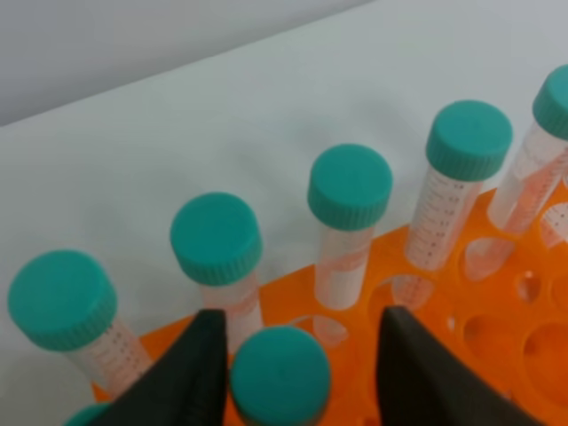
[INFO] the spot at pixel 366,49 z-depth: 34.5 cm
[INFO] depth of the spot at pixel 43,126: 30.6 cm
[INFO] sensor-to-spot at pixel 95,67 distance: 32.0 cm
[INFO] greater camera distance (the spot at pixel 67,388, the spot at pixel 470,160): The spot at pixel 67,388
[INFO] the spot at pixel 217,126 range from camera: 30.2 cm
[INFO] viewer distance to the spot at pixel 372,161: 14.3 cm
